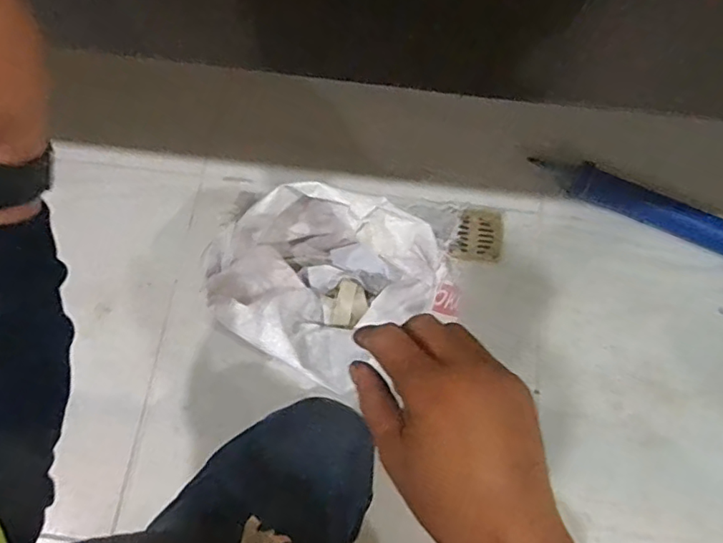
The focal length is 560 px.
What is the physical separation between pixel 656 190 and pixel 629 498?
51.1 centimetres

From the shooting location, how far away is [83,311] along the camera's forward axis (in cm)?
91.7

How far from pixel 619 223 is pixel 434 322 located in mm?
775

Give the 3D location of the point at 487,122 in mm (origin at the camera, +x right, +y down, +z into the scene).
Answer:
(213, -251, 941)

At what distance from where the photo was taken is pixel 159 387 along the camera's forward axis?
2.887 ft

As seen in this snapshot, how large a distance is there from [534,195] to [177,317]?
0.65 meters

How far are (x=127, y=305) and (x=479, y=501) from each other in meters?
0.80

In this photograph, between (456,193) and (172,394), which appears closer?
(172,394)

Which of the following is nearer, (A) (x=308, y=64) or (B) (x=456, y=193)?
(A) (x=308, y=64)

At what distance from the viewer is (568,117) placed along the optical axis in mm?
901

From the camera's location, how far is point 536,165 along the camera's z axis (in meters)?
0.96

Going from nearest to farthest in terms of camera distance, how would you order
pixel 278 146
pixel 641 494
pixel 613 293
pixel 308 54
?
pixel 308 54 < pixel 641 494 < pixel 613 293 < pixel 278 146

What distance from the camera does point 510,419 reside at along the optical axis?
27.3 centimetres

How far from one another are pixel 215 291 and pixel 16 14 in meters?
0.46

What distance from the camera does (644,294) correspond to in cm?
93.0

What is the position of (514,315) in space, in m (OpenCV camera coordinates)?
(0.249, 0.072, 0.910)

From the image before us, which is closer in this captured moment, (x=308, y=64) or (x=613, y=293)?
(x=308, y=64)

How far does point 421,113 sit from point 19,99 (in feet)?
2.58

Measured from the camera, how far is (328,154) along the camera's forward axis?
3.403 ft

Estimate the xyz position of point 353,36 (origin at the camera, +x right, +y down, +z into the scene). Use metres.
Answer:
(-0.005, -0.139, 0.331)

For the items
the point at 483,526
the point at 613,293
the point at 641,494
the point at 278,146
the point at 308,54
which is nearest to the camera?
the point at 483,526

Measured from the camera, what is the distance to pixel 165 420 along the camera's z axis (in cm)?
85.6

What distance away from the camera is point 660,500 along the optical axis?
80.5 centimetres
